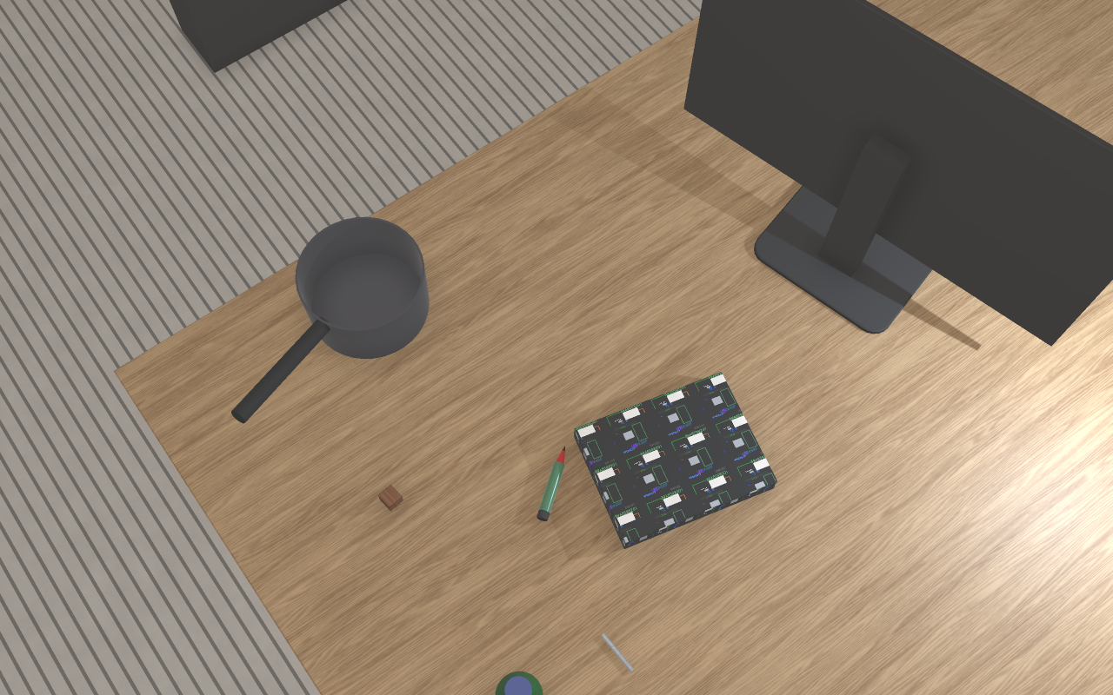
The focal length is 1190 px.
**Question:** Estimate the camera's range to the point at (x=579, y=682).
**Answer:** 4.8 ft

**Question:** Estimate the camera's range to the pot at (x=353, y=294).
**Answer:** 5.4 ft

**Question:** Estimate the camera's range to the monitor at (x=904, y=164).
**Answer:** 4.7 ft

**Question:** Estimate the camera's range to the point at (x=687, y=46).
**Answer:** 6.1 ft

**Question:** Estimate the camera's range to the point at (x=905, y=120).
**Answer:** 4.6 ft

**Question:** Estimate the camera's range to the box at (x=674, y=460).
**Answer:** 5.0 ft

